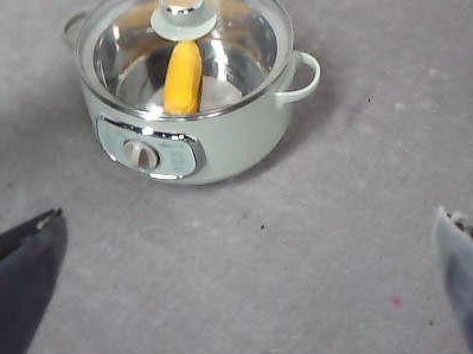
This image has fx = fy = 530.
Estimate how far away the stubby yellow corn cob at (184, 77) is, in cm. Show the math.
Physical size ≈ 4.4 cm
Opposite edges: (165, 76), (202, 79)
Size in the image = √((202 - 165)² + (79 - 76)²) = 37 px
Distance = focal length × physical size / size in the image = 530 × 4.4 / 37 = 63.0 cm
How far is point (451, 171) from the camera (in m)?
0.641
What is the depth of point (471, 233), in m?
0.118
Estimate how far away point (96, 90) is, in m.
0.540
